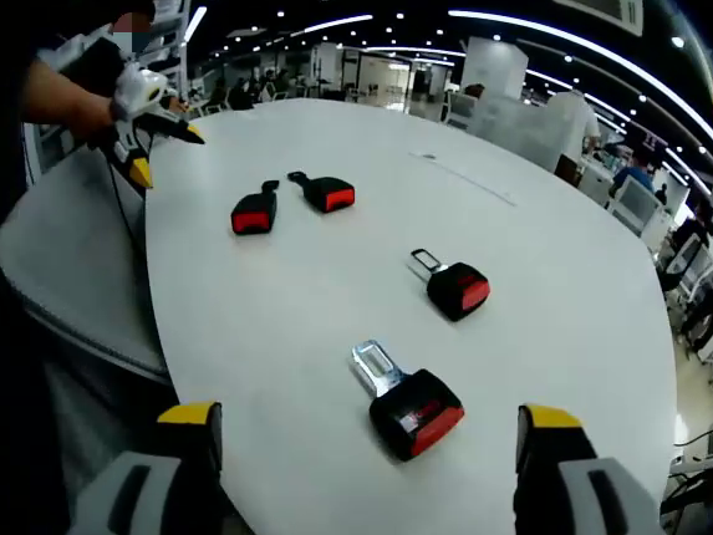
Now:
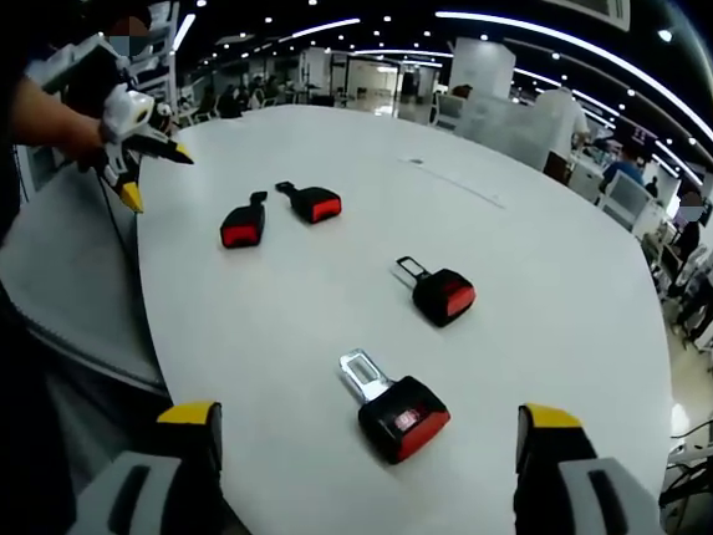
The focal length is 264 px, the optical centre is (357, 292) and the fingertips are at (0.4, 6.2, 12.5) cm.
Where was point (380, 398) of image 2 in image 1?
[392, 392]
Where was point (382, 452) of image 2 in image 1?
[393, 448]
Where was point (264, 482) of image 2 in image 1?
[269, 475]
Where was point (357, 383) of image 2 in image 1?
[370, 376]
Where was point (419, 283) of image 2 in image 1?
[434, 275]
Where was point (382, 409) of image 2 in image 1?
[396, 404]
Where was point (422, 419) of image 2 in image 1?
[436, 415]
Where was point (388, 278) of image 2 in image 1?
[402, 270]
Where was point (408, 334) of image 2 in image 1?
[422, 326]
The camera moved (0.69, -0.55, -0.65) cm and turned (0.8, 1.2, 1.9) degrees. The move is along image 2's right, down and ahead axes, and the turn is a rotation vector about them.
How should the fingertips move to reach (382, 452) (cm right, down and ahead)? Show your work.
In image 1: (393, 448)
Lens distortion: too large to triangulate
Estimated depth ≈ 15.4 cm
Right of the camera ≈ 1.7 cm
Down from the camera ≈ 10.8 cm
From the fingertips = (right, down, depth) - fingertips = (1.7, 10.8, 15.4) - (0.4, 6.2, 12.5) = (1.3, 4.6, 2.9) cm
Is that point where the fingertips would close? no
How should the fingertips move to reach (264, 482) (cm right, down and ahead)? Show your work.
In image 1: (269, 475)
Lens distortion: too large to triangulate
Estimated depth ≈ 13.4 cm
Right of the camera ≈ -6.2 cm
Down from the camera ≈ 12.7 cm
From the fingertips = (right, down, depth) - fingertips = (-6.2, 12.7, 13.4) - (0.4, 6.2, 12.5) = (-6.6, 6.5, 0.9) cm
Is that point where the fingertips would close? no
